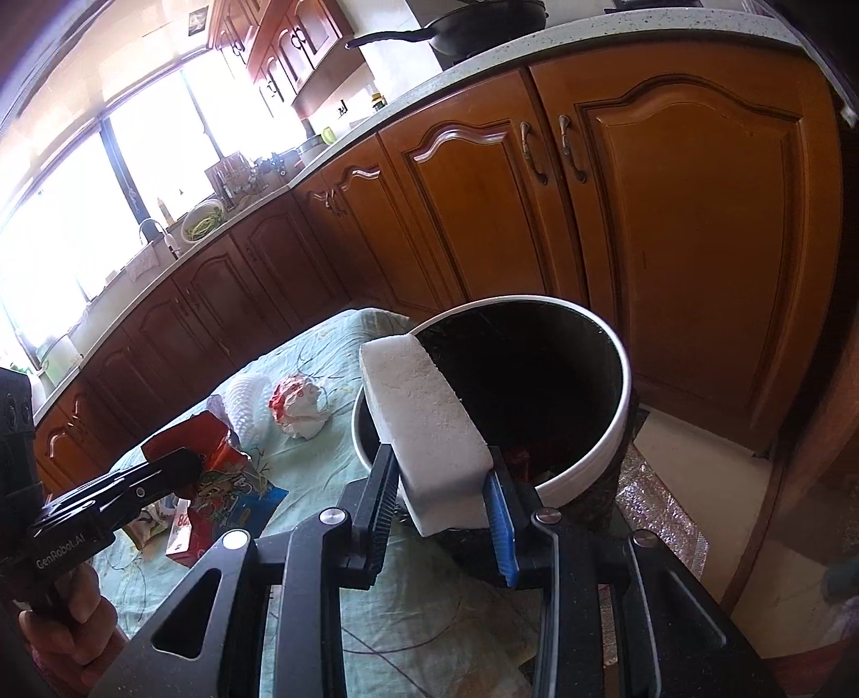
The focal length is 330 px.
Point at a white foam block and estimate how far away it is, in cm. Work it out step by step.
Pixel: (424, 408)
Edge pixels: (392, 448), (470, 418)
Size in the image = √((470 − 392)² + (448 − 418)²) = 84 px
Physical size ≈ 2.9 cm
Distance = focal length × physical size / size in the image = 330 × 2.9 / 84 = 11.4 cm
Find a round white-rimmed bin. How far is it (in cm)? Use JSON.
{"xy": [618, 424], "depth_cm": 15.7}
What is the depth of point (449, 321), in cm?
30.2
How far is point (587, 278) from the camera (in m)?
0.55
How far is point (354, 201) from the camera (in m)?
0.98
